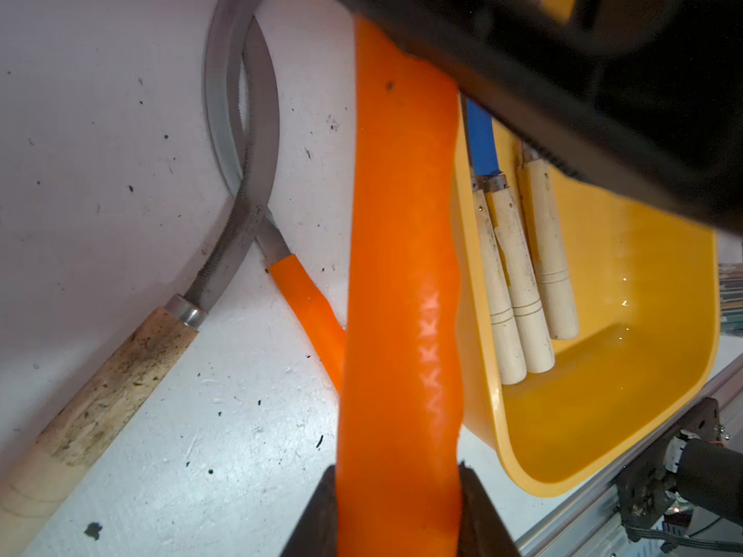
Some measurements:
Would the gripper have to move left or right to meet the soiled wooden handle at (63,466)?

left

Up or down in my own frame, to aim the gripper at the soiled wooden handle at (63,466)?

down

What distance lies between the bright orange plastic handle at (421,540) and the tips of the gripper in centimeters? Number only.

2.2

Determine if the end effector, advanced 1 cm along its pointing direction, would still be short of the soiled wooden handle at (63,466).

yes

